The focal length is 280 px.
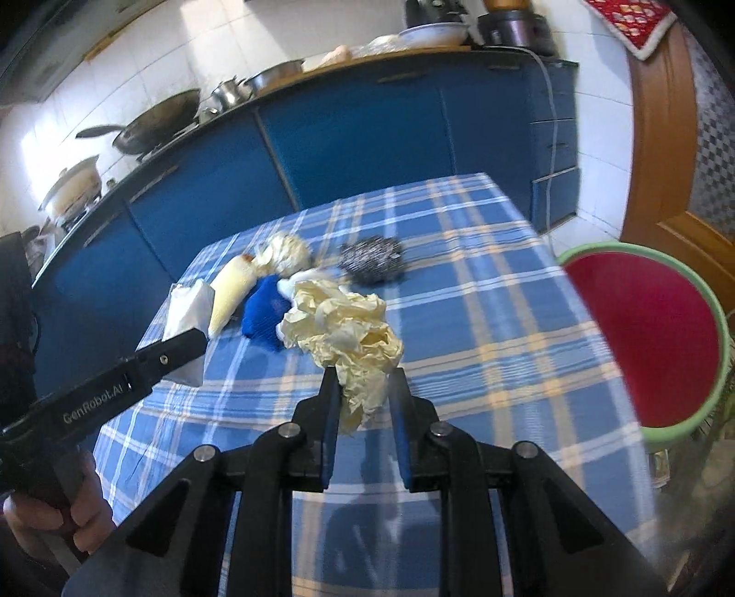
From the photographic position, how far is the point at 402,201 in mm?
387

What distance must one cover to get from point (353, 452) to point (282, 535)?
126 mm

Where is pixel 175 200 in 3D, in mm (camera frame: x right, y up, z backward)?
(-443, 241, -520)

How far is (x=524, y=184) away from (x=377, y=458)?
1.08m

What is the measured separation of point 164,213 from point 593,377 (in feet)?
2.58

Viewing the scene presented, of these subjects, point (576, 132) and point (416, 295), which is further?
point (576, 132)

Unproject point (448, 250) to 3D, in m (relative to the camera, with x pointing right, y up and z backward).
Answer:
(0.086, 0.055, -0.275)

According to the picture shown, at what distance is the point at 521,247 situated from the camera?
0.24 m

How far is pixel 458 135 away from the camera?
68.3 centimetres

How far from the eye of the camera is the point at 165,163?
46.2 centimetres

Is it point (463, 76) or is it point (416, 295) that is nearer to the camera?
point (416, 295)

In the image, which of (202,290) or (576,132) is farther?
(576,132)

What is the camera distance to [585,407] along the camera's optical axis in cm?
12.6

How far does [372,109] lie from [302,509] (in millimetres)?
743

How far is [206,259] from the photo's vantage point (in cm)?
47.7

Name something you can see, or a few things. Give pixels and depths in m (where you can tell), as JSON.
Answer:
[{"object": "wooden door", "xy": [662, 152]}, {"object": "dark steel-wool scourer", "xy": [372, 260], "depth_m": 0.249}]

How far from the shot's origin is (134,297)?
59.2cm

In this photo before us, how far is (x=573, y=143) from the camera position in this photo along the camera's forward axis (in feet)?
2.74
